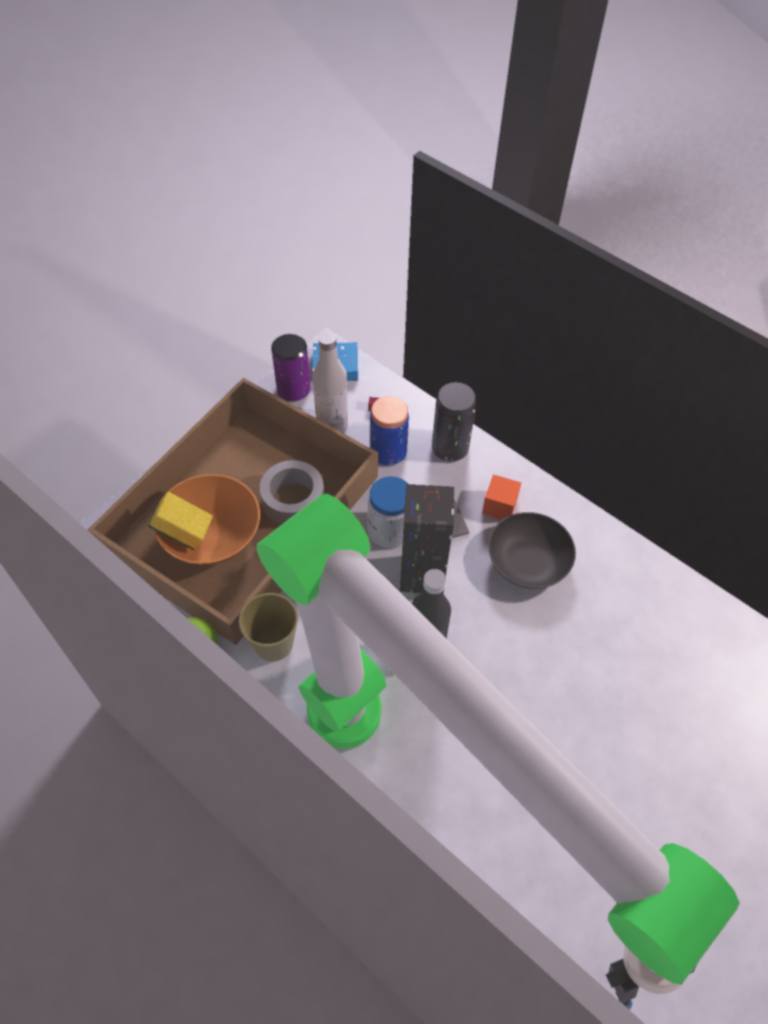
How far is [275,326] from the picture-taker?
103.86 inches

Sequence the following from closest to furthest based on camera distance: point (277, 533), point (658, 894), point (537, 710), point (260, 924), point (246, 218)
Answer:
1. point (658, 894)
2. point (277, 533)
3. point (537, 710)
4. point (260, 924)
5. point (246, 218)

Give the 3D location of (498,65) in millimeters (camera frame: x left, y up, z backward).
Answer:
(-442, 1725, -3407)

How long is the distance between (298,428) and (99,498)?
2.958 feet

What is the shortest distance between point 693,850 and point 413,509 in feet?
2.05

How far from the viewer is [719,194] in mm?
3002

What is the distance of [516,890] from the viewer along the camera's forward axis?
1217 mm

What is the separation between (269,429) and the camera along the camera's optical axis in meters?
1.64

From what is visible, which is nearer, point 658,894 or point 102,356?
point 658,894

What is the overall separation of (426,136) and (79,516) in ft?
6.14

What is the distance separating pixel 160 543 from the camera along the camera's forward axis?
1442 mm

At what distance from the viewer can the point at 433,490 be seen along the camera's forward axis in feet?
4.32

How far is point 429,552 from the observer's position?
53.19 inches

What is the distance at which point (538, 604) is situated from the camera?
4.780ft

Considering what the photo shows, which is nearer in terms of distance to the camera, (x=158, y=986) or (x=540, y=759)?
(x=540, y=759)

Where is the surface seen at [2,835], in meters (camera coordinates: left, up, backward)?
(0.794, -0.673, -1.836)

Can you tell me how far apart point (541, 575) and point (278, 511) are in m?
0.46

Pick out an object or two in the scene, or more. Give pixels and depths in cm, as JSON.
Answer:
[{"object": "cup", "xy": [269, 625], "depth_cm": 142.0}, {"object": "box", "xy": [426, 533], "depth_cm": 130.5}]
